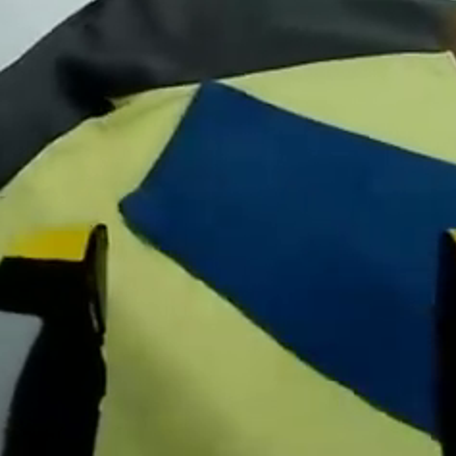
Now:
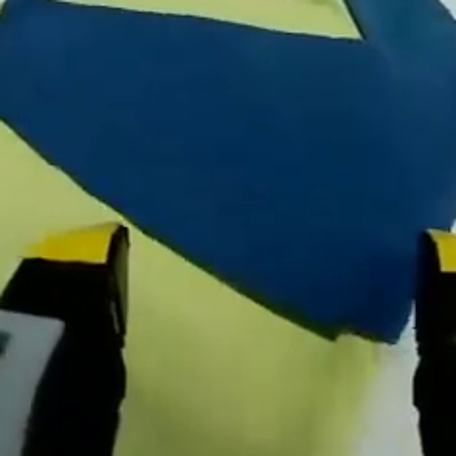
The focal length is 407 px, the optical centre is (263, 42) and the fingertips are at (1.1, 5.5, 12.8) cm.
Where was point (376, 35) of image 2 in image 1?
out of view
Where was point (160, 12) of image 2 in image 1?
[436, 157]
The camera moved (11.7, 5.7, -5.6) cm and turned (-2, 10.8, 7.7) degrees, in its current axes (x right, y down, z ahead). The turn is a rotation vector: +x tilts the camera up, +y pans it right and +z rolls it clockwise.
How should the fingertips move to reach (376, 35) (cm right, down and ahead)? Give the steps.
Match in image 1: out of view, so can't triangulate
Estimated depth ≈ 20.9 cm
Right of the camera = (x - centre x) × depth / focal length = (376 - 263) × 20.9 / 407 = 5.8 cm
Down from the camera = (y - centre y) × depth / focal length = (35 - 42) × 20.9 / 407 = -0.4 cm
Offset = (right, down, depth) - fingertips = (5.8, -0.4, 20.9) - (1.1, 5.5, 12.8) = (4.7, -5.9, 8.1) cm
Between the fingers? no
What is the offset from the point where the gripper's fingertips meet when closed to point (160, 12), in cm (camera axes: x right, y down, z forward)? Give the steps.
Match in image 1: (436, 157)
Lens distortion: too large to triangulate
Estimated depth ≈ 23.0 cm
Right of the camera ≈ -6.0 cm
Down from the camera ≈ -1.7 cm
Offset = (right, down, depth) - fingertips = (-6.0, -1.7, 23.0) - (1.1, 5.5, 12.8) = (-7.1, -7.2, 10.2) cm
Between the fingers? no
